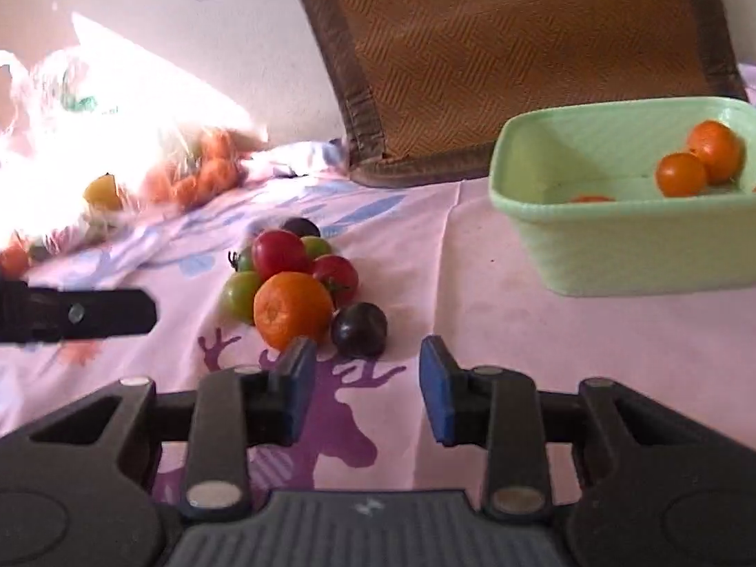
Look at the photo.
breadth of the dark purple fruit at pixel <360, 327> = 25 mm
camera range to the dark purple fruit at pixel <360, 327> = 219 mm
distance between the orange at pixel <294, 306> and the dark purple fruit at pixel <360, 327> = 31 mm
